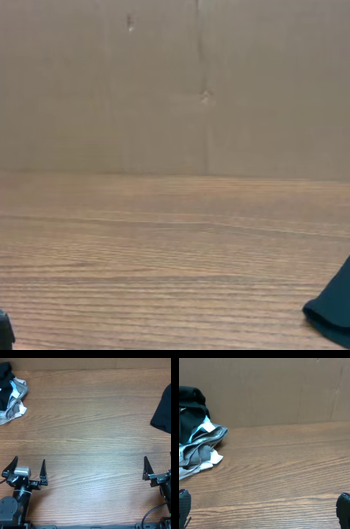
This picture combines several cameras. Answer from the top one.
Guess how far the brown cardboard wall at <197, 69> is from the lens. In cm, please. Around 57.8cm.
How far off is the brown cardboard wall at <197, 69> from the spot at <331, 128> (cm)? About 21.5cm.
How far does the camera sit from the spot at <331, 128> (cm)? The spot at <331, 128> sits about 56.8cm away.
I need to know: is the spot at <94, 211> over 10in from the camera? yes
